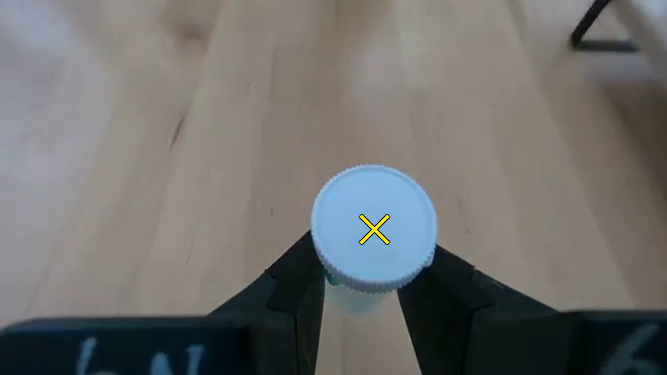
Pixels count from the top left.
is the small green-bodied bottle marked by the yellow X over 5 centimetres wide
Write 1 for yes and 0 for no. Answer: 0
